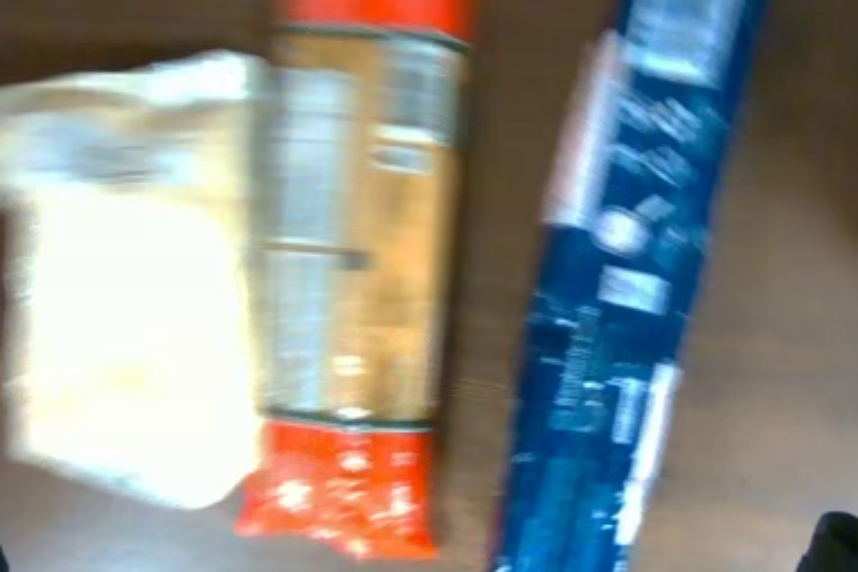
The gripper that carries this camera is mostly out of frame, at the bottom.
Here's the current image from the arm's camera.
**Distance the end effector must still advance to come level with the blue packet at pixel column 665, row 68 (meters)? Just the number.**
0.220

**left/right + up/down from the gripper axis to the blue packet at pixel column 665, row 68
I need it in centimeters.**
right: 8.9, then up: 3.0

